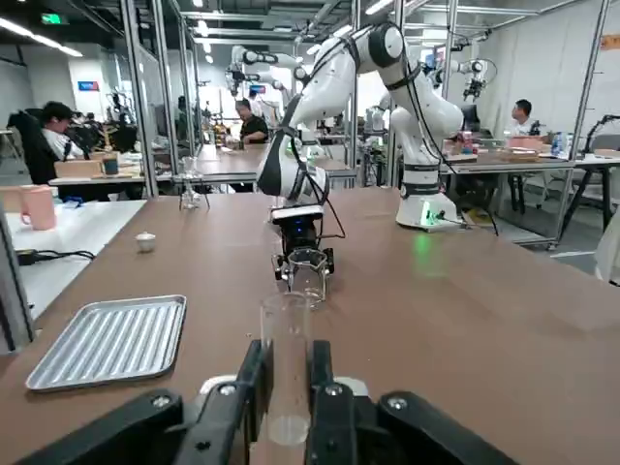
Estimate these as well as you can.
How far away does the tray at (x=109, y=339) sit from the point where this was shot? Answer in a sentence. From where the picture was taken, the tray at (x=109, y=339) is about 0.633 m away.
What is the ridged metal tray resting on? The brown tabletop.
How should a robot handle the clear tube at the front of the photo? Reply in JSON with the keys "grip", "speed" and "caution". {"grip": "light and even, around the sides", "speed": "slow", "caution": "It may be breakable, so avoid squeezing hard or knocking it against anything."}
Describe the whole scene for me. A black gripper holds a clear tube over a brown table, with a ridged metal tray to the left and a white robot arm across from it. Behind them is a busy workspace with metal frames, more robot arms and people sitting at desks.
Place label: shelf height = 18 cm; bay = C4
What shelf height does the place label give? The label gives a shelf height of 18 cm.
